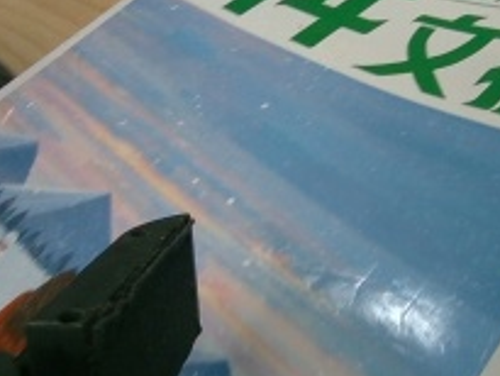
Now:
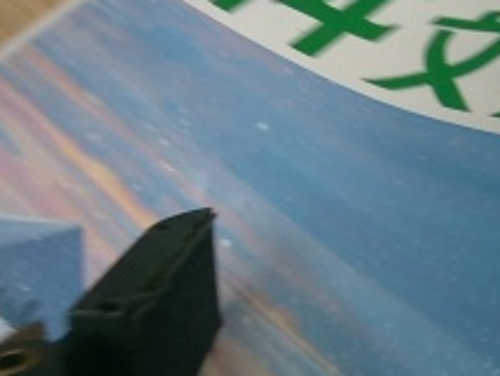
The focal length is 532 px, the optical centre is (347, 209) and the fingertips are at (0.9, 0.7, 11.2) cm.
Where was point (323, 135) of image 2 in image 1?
[317, 113]
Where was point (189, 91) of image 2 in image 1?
[203, 81]
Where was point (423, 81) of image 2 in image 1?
[406, 70]
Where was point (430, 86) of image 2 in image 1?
[412, 74]
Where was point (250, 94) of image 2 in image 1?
[254, 80]
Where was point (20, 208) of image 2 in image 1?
[60, 182]
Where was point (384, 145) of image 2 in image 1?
[370, 121]
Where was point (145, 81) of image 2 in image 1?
[166, 75]
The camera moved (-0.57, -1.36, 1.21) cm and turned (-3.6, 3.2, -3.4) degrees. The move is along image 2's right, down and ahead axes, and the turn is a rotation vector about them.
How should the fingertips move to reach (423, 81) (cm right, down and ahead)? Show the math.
Same point in image 1: (406, 70)
Lens distortion: small
Without the rotation = (406, 70) rotated by (3.6, -3.2, 3.4) degrees = (386, 37)
Shift in y = 37 - 81 = -44 px
Pixels from centre = 37 - 209 = -172 px
Depth = (focal length × move down - pixels from centre × move ahead) / shift = (532 × (-1.36) - (-172) × 1.21) / (-44) = (-723.52 - (-208.12)) / (-44) = -515.4 / (-44) = 11.7 cm
Right of the camera = (x - centre x) × depth / focal length = (423 - 347) × 11.7 / 532 = 1.7 cm
Down from the camera = (y - centre y) × depth / focal length = (81 - 209) × 11.7 / 532 = -2.8 cm
Offset = (right, down, depth) - fingertips = (1.7, -2.8, 11.7) - (0.9, 0.7, 11.2) = (0.8, -3.5, 0.5) cm
If I closed now, would that point be between the fingertips? no
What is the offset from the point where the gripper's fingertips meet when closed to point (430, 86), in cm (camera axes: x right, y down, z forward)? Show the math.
Same point in image 1: (412, 74)
Lens distortion: small
Without the rotation = (412, 74) rotated by (3.6, -3.2, 3.4) degrees = (392, 42)
Shift in y = 42 - 86 = -44 px
Pixels from centre = 42 - 209 = -167 px
Depth = (focal length × move down - pixels from centre × move ahead) / shift = (532 × (-1.36) - (-167) × 1.21) / (-44) = (-723.52 - (-202.07)) / (-44) = -521.45 / (-44) = 11.9 cm
Right of the camera = (x - centre x) × depth / focal length = (430 - 347) × 11.9 / 532 = 1.9 cm
Down from the camera = (y - centre y) × depth / focal length = (86 - 209) × 11.9 / 532 = -2.8 cm
Offset = (right, down, depth) - fingertips = (1.9, -2.8, 11.9) - (0.9, 0.7, 11.2) = (1.0, -3.5, 0.7) cm
If I closed now, would that point be between the fingertips? no
